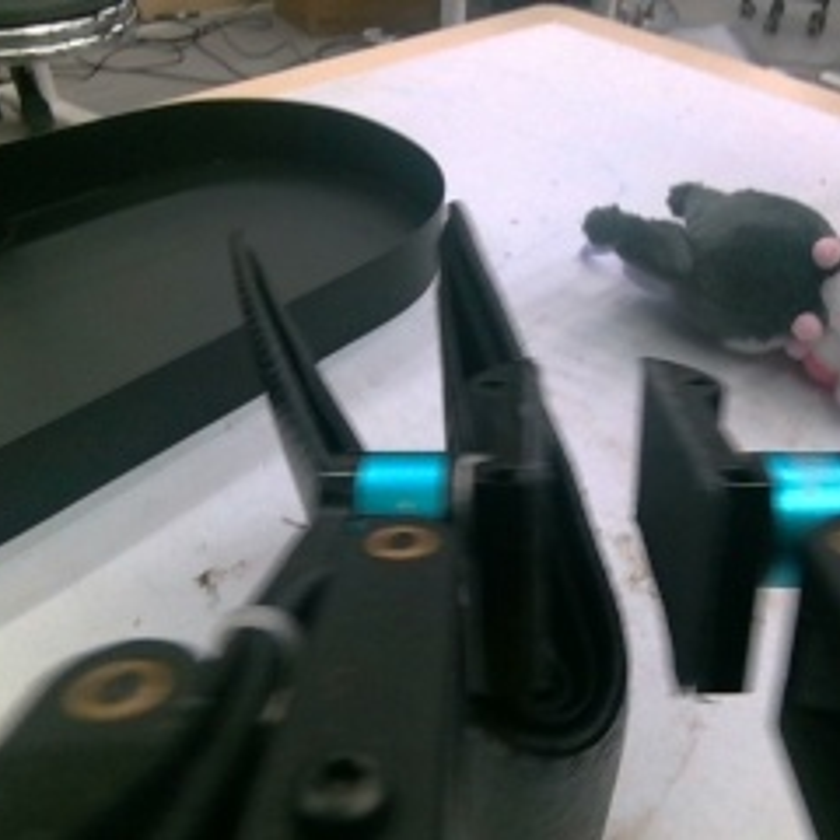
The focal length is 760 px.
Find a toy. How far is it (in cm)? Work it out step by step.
Location: (775, 285)
Endpoints: (732, 349), (809, 208)
Size in the image = √((809 − 732)² + (349 − 208)²) = 161 px
Real size ≈ 5.7 cm
Distance = focal length × real size ÷ size in the image = 760 × 5.7 ÷ 161 = 26.9 cm
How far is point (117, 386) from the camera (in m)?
0.203
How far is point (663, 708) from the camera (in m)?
0.184
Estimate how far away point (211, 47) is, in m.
2.198
